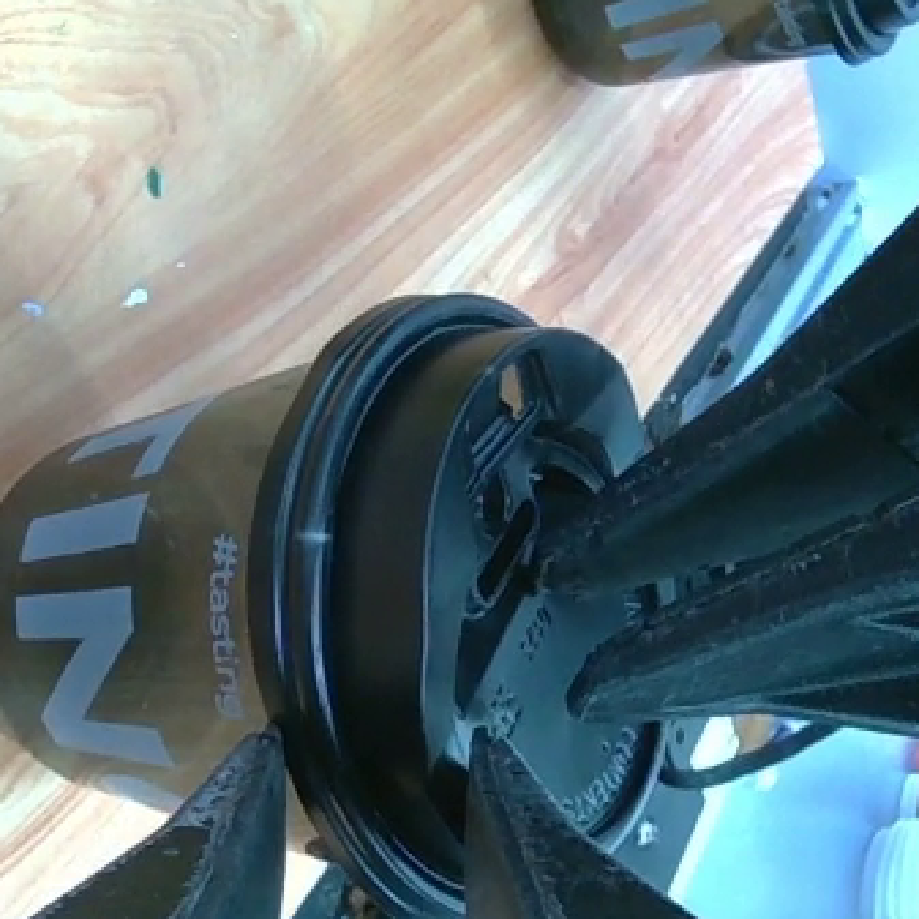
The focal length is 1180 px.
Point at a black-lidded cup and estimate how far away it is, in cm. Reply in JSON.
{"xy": [653, 17], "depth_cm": 34.5}
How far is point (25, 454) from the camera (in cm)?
21.8
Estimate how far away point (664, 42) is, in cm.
35.1
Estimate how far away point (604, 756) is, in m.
0.181
